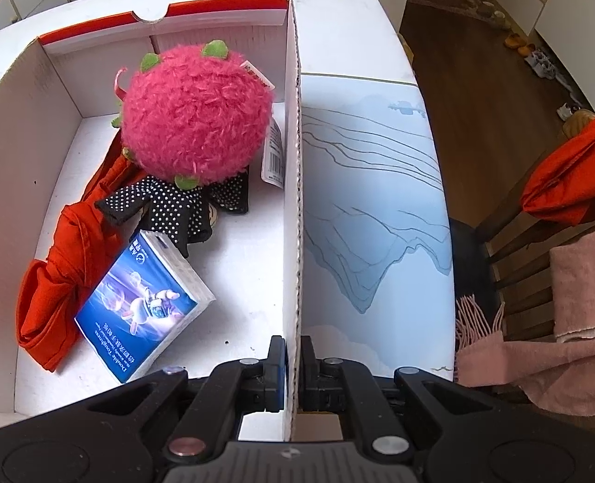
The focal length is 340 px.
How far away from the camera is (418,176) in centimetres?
24.8

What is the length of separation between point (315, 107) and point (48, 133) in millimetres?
222

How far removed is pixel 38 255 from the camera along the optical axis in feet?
0.676

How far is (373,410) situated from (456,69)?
82.36 inches

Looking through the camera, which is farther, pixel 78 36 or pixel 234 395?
pixel 78 36

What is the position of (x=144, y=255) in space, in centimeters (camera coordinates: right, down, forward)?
(-7.9, 0.6, 16.3)

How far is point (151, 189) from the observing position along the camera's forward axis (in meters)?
0.199

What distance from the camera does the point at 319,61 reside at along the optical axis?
300mm

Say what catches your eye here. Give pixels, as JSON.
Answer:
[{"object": "red box", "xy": [296, 212]}]

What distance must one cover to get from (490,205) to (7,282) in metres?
1.439

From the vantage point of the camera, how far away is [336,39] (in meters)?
0.327

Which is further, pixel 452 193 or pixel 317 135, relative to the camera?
pixel 452 193

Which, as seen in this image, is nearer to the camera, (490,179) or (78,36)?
(78,36)

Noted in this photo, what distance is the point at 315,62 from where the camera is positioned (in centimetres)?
29.9

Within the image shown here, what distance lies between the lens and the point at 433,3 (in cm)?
195.3

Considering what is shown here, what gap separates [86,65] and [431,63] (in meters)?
1.912

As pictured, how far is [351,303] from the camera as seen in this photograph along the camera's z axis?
0.197m

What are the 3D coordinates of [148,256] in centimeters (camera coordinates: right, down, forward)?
(-7.6, 0.7, 16.3)
